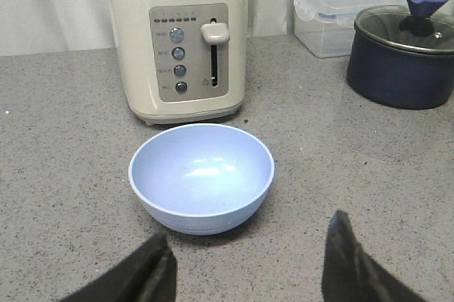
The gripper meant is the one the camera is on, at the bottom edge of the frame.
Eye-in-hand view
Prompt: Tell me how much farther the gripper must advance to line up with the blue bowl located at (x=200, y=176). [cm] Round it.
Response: 30 cm

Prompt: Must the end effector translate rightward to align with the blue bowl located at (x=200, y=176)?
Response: nope

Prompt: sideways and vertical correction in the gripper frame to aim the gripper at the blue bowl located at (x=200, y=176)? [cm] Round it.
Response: left 6 cm / down 8 cm

